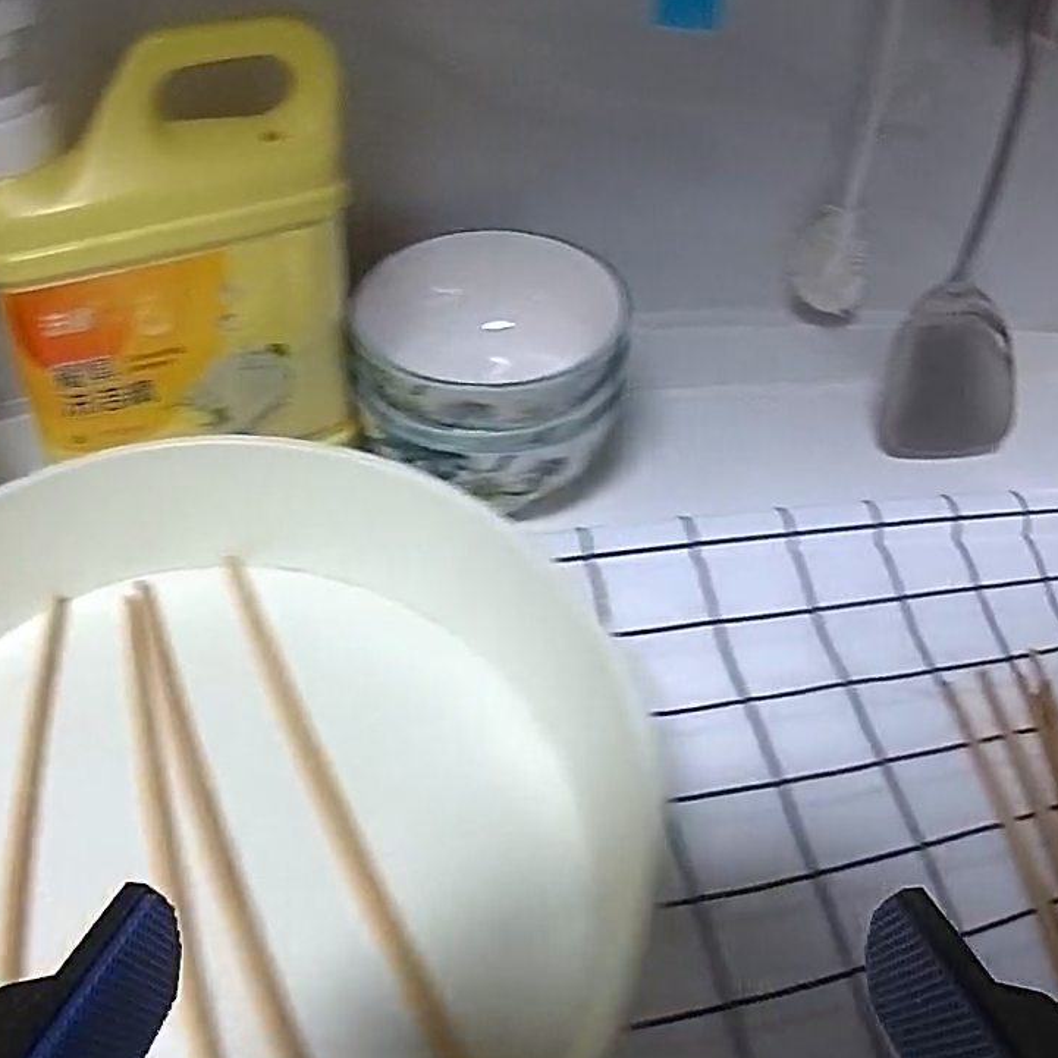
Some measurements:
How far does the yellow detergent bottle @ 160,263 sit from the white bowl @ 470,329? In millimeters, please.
130 millimeters
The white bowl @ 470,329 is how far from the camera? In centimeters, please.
35.5 centimeters
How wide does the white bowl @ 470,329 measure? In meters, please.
0.111 meters
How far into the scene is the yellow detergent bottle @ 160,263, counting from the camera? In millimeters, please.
284 millimeters
